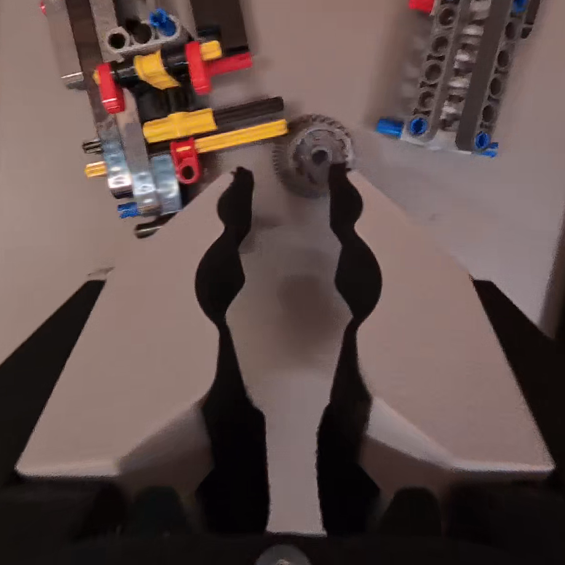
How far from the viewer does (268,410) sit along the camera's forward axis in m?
0.19

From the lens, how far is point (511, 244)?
174mm

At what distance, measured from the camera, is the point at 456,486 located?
6.5 cm

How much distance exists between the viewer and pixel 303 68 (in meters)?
0.17

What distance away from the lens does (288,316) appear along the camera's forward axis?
18.2 cm

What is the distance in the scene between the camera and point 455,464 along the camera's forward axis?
6.6 cm

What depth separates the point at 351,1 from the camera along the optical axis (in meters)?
0.16

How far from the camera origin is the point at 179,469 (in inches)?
2.81

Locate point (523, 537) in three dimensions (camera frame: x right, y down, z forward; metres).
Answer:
(0.028, 0.029, 0.060)

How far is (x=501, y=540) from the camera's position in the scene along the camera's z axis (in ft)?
0.20
